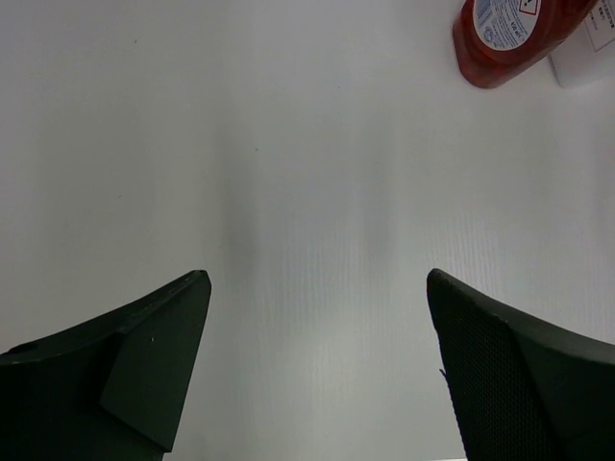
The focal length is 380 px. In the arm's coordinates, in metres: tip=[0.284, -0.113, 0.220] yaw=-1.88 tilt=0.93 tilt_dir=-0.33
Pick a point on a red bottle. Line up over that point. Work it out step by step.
Red bottle: pixel (509, 34)
Spot straight below the gripper: (313, 265)
Offset right in the image ≈ 0.148 m
Offset up in the image ≈ 0.173 m
Image right, in the arm's axes = (cos(yaw), sin(yaw)) = (cos(-1.88), sin(-1.88)) = (-0.304, -0.953)
Image up, in the arm's axes = (-sin(yaw), cos(yaw)) = (0.953, -0.304)
Move = offset right × image right + offset up × image up = 0.148 × (-0.304, -0.953) + 0.173 × (0.953, -0.304) = (0.120, -0.194) m
New position = tip + move = (0.284, -0.113) + (0.120, -0.194) = (0.404, -0.307) m
Distance to move = √(0.120² + (-0.194)²) = 0.228 m
Lined up before the move (within 0.02 m)? 0.228 ≥ 0.02, so no
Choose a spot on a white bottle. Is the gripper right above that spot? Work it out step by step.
White bottle: pixel (588, 60)
Spot straight below the gripper: (313, 265)
Offset right in the image ≈ 0.239 m
Offset up in the image ≈ 0.175 m
Image right, in the arm's axes = (cos(yaw), sin(yaw)) = (cos(-1.88), sin(-1.88)) = (-0.304, -0.953)
Image up, in the arm's axes = (-sin(yaw), cos(yaw)) = (0.953, -0.304)
Move = offset right × image right + offset up × image up = 0.239 × (-0.304, -0.953) + 0.175 × (0.953, -0.304) = (0.094, -0.281) m
New position = tip + move = (0.284, -0.113) + (0.094, -0.281) = (0.378, -0.394) m
Distance to move = √(0.094² + (-0.281)²) = 0.296 m
Lined up (within 0.02 m)? 0.296 ≥ 0.02, so no
